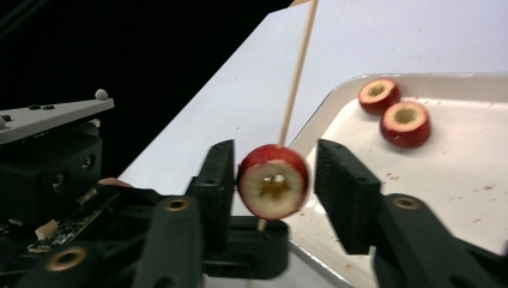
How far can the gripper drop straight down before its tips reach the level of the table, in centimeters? 8.7
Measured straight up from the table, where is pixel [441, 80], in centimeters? 1.5
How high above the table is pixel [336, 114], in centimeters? 0.0
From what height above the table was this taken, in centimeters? 15.8
